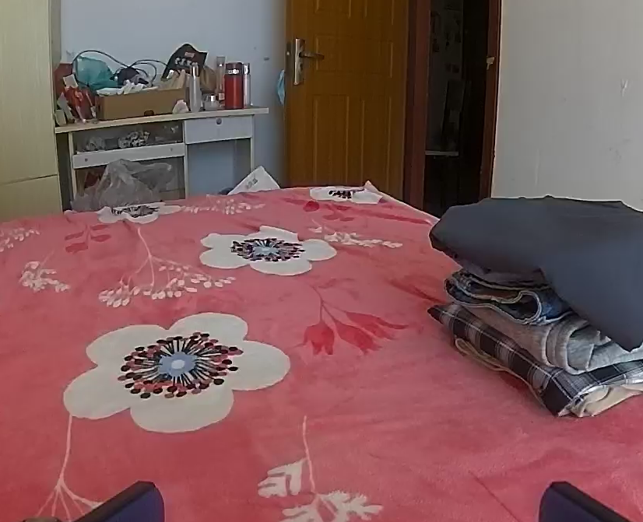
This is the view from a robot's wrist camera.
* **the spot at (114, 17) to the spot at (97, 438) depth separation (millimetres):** 1904
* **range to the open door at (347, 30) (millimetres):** 2504
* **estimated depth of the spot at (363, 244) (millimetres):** 1015
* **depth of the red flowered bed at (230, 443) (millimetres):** 465
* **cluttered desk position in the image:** (160, 131)
